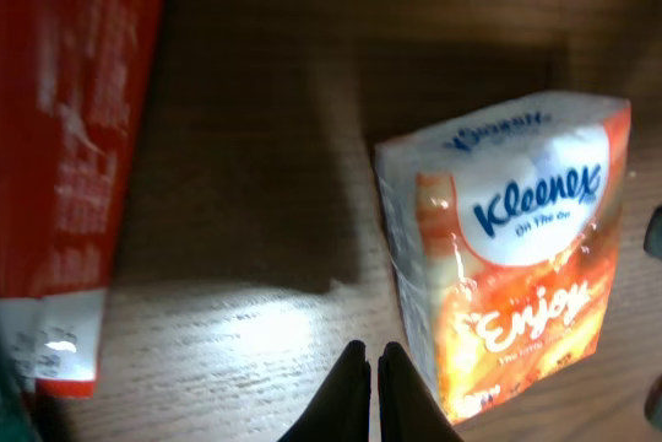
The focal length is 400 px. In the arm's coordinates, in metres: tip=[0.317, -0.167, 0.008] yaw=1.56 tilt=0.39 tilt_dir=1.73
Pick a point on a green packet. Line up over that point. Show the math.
Green packet: pixel (1, 413)
Spot straight below the gripper: (344, 321)
Gap right in the image ≈ -0.069 m
Gap up in the image ≈ 0.007 m, after correcting for the viewing angle (in raw pixels, the point is below the landing spot)
Image right, in the arm's axes = (cos(yaw), sin(yaw)) = (cos(1.56), sin(1.56)) = (0.011, 1.000)
Image up, in the arm's axes = (-sin(yaw), cos(yaw)) = (-1.000, 0.011)
Move = gap right · image right + gap up · image up = -0.069 · (0.011, 1.000) + 0.007 · (-1.000, 0.011) = (-0.008, -0.069) m
New position = tip + move = (0.317, -0.167) + (-0.008, -0.069) = (0.309, -0.236) m
Distance to move = √((-0.008)² + (-0.069)²) = 0.069 m
Already lined up (within 0.02 m)? 0.069 ≥ 0.02, so no
